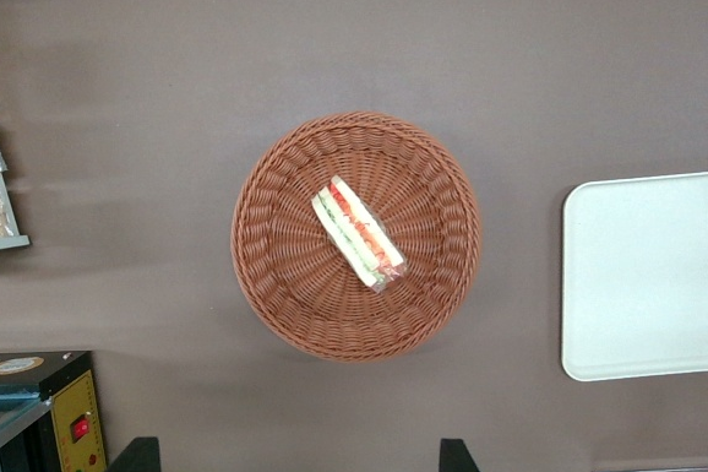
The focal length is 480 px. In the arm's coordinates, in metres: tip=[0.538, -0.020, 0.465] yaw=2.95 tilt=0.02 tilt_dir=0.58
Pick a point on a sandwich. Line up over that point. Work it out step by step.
Sandwich: pixel (359, 232)
Going straight down, the gripper lands at: (332, 271)
Error right in the picture ~ 0.032 m
Error up in the picture ~ 0.053 m
Picture right, in the arm's axes = (cos(yaw), sin(yaw)) = (cos(2.95), sin(2.95)) = (-0.982, 0.190)
Picture up, in the arm's axes = (-sin(yaw), cos(yaw)) = (-0.190, -0.982)
Move = error right * picture right + error up * picture up = 0.032 * (-0.982, 0.190) + 0.053 * (-0.190, -0.982) = (-0.041, -0.046) m
Goal = tip + move = (0.538, -0.020) + (-0.041, -0.046) = (0.497, -0.066) m
Length of the move = sqrt((-0.041)**2 + (-0.046)**2) = 0.062 m
Lined up already (within 0.02 m)? 0.062 >= 0.02, so no
